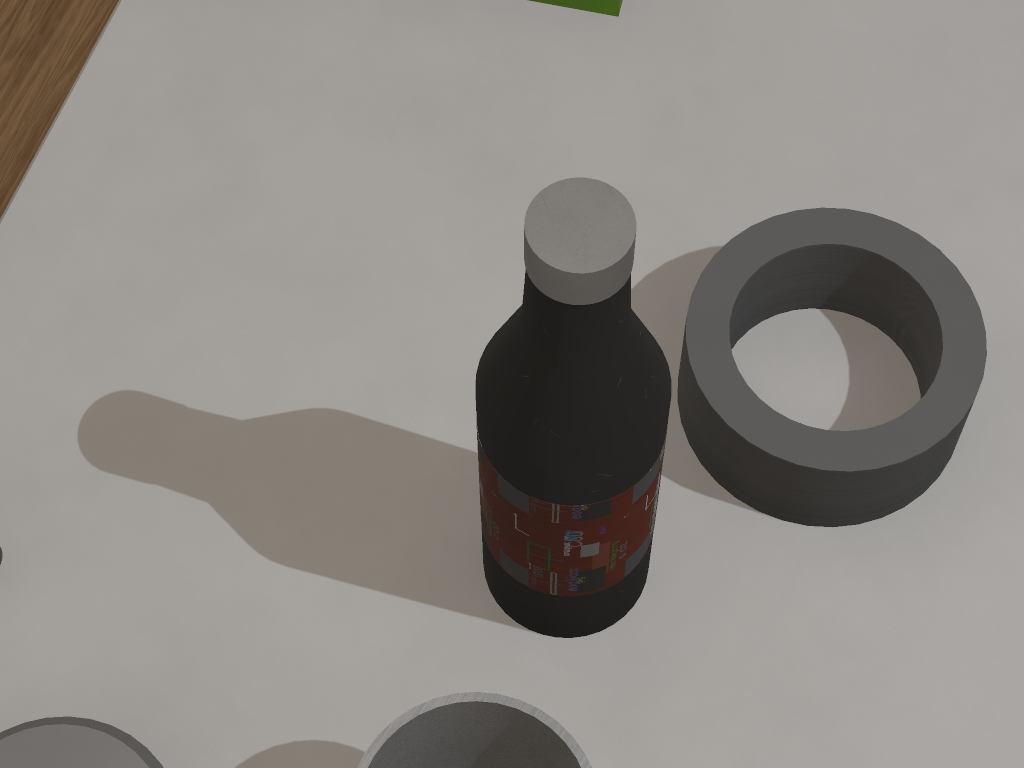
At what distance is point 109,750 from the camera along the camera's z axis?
0.711m

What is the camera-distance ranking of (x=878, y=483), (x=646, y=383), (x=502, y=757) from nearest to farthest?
(x=646, y=383) → (x=502, y=757) → (x=878, y=483)

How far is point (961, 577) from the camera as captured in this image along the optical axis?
2.543 ft

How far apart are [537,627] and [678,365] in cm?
12.0

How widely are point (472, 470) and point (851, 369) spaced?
0.149m

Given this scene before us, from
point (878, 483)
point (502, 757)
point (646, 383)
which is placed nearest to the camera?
point (646, 383)

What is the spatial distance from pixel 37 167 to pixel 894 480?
1.181 feet

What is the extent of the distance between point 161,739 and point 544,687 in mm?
135

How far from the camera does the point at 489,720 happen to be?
0.673m

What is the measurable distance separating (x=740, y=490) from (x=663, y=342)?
0.071 m

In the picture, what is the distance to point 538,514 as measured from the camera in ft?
2.211

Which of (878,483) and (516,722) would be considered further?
(878,483)

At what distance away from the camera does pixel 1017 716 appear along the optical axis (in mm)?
751

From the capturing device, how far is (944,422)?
750 millimetres

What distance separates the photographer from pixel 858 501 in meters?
0.766

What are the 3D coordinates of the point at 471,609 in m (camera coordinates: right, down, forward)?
(-0.014, 0.081, 0.771)

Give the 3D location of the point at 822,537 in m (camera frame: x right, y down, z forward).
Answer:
(0.113, 0.056, 0.783)

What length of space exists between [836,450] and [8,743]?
29.7cm

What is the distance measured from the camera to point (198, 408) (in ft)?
2.652

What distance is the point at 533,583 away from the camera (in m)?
0.726

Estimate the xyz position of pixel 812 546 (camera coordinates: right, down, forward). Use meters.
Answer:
(0.109, 0.059, 0.781)

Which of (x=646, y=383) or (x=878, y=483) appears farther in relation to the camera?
(x=878, y=483)

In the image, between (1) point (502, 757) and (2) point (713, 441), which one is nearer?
(1) point (502, 757)
